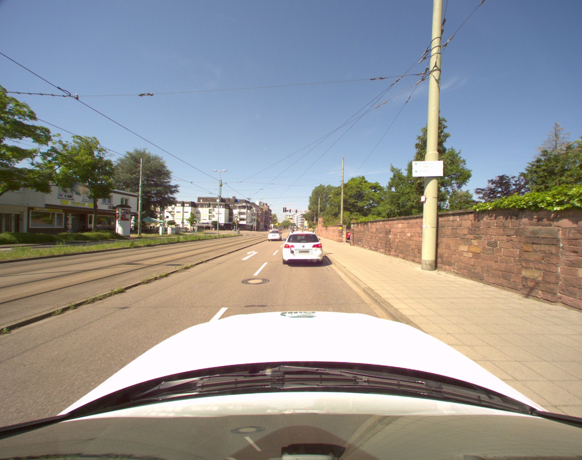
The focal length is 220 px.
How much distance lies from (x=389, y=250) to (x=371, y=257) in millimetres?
1663

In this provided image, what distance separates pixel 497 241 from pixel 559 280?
1.31 metres

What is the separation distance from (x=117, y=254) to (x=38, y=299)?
29.2 feet

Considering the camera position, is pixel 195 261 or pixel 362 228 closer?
pixel 195 261

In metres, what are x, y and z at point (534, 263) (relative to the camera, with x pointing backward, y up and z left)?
(-4.45, -0.70, -4.90)

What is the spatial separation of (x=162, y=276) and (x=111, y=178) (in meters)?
23.8

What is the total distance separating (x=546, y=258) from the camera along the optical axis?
426cm

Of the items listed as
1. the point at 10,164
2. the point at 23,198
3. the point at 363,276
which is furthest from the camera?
the point at 23,198

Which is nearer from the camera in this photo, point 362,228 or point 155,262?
point 155,262

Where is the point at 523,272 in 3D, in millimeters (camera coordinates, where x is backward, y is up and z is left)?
(-4651, -920, -4886)

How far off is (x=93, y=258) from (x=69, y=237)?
615 inches

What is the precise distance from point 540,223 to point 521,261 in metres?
0.85

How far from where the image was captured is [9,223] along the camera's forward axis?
23.4 meters

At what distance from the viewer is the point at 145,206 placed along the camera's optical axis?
49.8m

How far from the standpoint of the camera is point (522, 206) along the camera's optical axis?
466cm

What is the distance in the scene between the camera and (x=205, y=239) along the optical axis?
26768 millimetres

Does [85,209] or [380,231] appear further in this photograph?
[85,209]

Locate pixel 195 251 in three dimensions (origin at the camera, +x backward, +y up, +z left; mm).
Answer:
(-14563, -1496, 6636)

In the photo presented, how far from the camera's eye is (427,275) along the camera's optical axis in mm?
6637

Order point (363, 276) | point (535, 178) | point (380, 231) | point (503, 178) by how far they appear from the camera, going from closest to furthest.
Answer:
1. point (363, 276)
2. point (380, 231)
3. point (535, 178)
4. point (503, 178)

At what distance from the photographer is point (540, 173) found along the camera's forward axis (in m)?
20.6

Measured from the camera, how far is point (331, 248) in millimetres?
15659

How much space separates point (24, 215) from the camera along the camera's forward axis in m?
24.4
